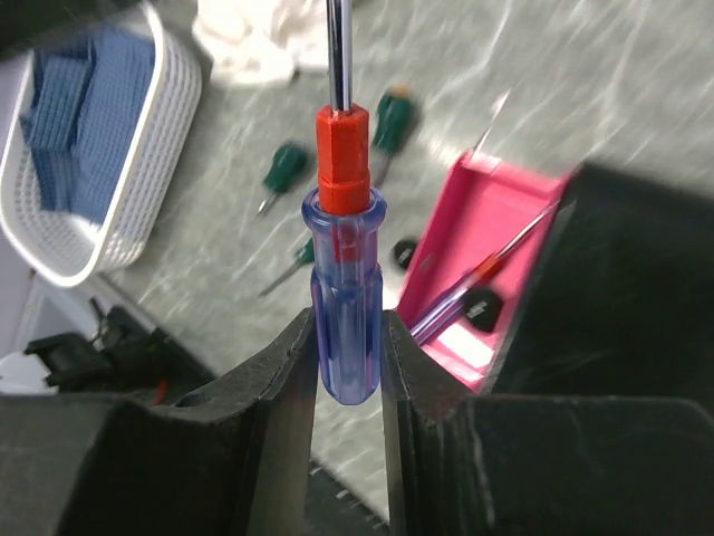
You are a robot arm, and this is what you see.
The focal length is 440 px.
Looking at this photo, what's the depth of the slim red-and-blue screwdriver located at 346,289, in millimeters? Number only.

120

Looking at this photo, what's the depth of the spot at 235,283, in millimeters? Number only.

533

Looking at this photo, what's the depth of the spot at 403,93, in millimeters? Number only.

411

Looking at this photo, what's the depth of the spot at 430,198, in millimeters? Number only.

427

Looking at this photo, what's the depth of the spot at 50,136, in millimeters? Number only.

576

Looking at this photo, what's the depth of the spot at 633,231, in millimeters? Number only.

196

